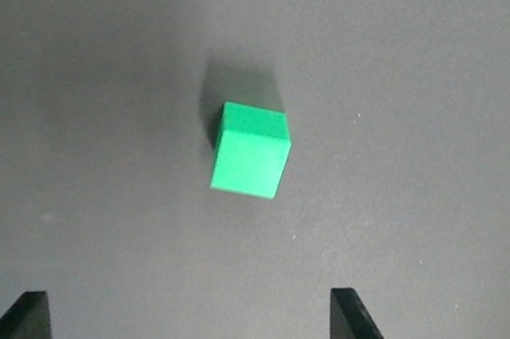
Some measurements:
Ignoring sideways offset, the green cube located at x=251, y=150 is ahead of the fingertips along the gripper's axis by 9 cm.
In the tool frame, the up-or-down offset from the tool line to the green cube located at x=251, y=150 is 5 cm up.
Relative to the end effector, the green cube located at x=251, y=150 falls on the right.
